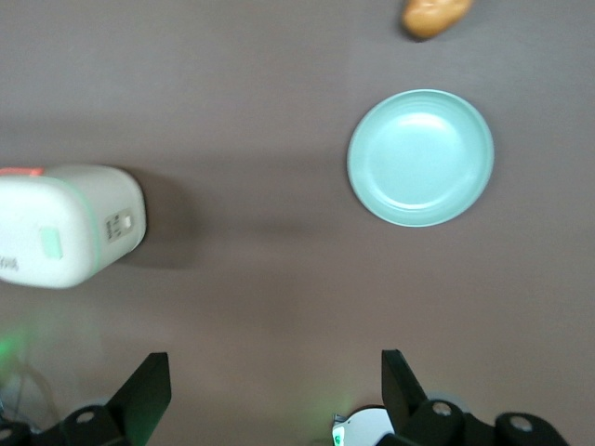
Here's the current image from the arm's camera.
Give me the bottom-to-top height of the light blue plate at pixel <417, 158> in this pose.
~0.7 inches.
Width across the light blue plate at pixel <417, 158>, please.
~8.0 inches.
